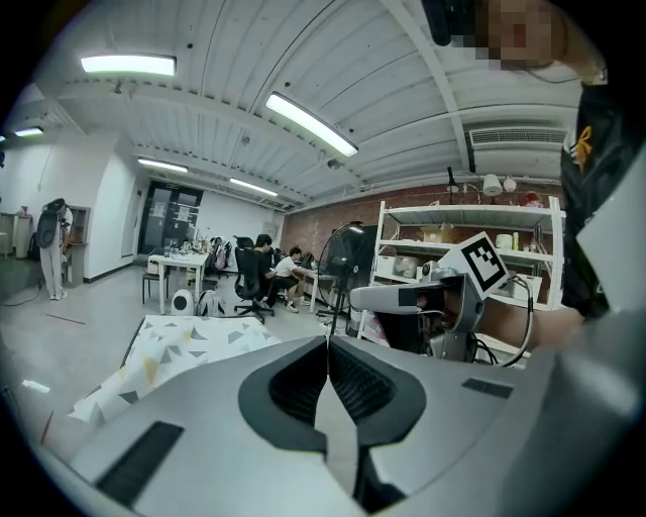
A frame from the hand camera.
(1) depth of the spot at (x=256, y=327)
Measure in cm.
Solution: 77.0 cm
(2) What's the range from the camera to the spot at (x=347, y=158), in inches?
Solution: 96.5 in
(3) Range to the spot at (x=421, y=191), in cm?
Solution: 223.5 cm
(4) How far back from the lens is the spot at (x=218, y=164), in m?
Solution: 2.924 m
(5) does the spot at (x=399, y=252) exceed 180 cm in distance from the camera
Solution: Yes
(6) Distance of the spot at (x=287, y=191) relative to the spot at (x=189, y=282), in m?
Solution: 3.582 m
